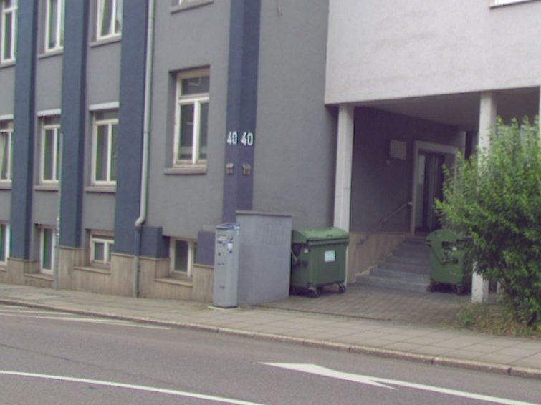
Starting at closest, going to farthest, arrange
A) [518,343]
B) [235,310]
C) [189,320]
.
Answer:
[518,343] → [189,320] → [235,310]

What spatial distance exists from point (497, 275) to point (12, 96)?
17.8 meters

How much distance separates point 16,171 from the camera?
22.6m

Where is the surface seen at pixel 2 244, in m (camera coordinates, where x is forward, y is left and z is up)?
(24.56, 8.74, -1.36)

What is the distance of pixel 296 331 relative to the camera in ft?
38.1

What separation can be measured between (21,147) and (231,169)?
9896 mm

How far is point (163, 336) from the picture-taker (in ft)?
38.9

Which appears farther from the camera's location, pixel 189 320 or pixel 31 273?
pixel 31 273

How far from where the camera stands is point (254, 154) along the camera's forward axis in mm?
15562

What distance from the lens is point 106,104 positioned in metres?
19.3

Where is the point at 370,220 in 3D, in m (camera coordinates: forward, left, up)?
(18.43, -2.64, -0.46)

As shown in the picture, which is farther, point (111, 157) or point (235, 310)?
point (111, 157)

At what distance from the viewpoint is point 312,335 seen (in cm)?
1128

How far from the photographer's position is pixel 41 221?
2178 centimetres

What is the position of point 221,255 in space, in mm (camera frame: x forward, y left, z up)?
(14504, 952, -1040)

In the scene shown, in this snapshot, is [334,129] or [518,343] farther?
[334,129]

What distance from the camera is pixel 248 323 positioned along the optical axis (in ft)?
42.1

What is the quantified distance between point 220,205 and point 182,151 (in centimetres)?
233

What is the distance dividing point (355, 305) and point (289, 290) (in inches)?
65.4

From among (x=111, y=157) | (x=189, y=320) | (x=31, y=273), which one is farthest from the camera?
(x=31, y=273)

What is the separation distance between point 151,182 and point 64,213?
156 inches

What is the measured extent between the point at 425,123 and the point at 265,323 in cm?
957

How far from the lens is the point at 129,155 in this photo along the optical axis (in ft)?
59.5
